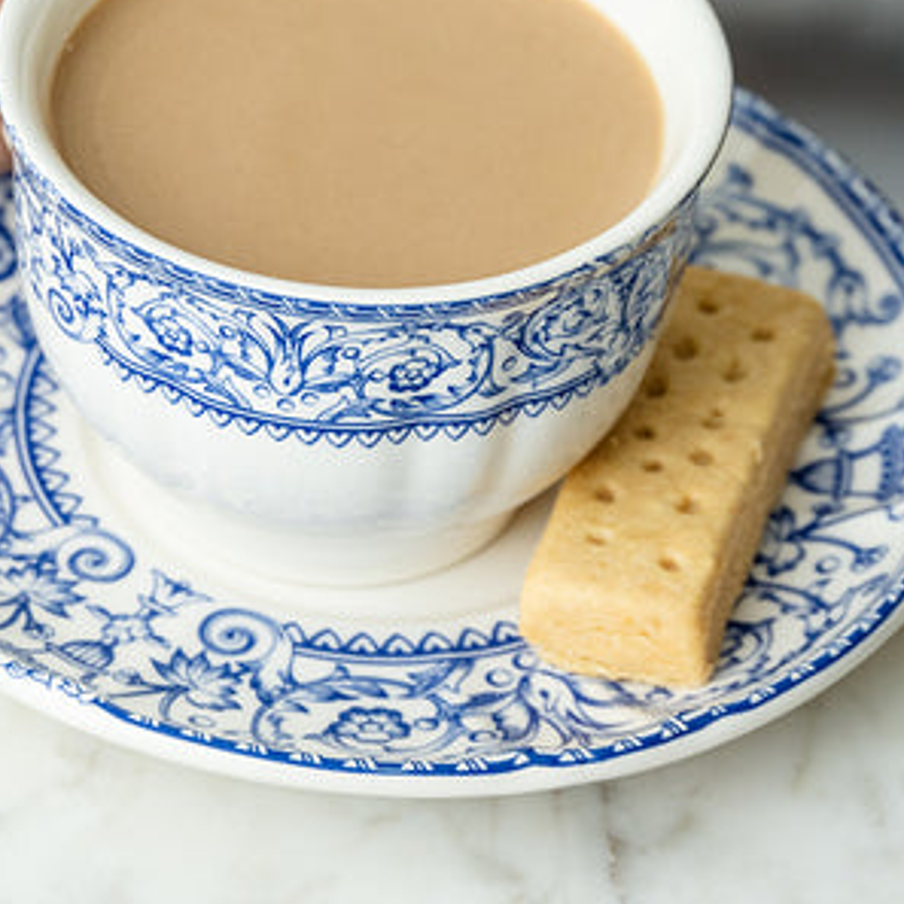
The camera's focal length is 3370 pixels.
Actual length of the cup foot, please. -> 51 millimetres
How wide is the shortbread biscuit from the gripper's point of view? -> 24 millimetres
